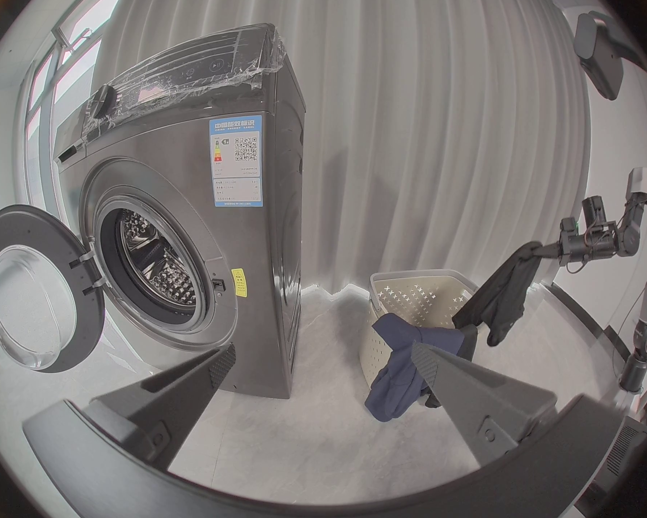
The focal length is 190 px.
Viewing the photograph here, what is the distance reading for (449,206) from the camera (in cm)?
80.8

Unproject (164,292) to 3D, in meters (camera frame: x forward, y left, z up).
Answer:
(0.431, 0.453, -0.099)

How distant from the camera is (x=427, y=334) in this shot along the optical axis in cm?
34.6

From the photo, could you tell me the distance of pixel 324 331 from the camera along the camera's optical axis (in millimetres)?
789

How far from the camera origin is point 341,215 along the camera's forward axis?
2.509 ft

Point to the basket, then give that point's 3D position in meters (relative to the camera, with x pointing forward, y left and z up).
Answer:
[414,294], at (0.626, -0.322, -0.126)

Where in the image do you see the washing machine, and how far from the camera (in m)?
(190, 192), 0.208 m

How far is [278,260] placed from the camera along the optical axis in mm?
282

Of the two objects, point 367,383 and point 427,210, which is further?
point 427,210

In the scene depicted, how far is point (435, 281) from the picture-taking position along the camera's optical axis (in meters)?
0.613

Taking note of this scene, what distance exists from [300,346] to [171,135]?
753 millimetres

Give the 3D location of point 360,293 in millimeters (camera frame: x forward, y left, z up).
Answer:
(1044, -209, -193)

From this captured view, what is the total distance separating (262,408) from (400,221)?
0.875 meters

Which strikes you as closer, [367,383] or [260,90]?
[260,90]

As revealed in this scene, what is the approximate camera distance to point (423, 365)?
84 millimetres

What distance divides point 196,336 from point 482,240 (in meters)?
1.275

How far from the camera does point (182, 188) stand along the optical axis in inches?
8.06

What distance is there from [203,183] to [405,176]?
0.716 meters

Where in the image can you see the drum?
(154, 264)

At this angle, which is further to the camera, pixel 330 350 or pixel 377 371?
pixel 330 350
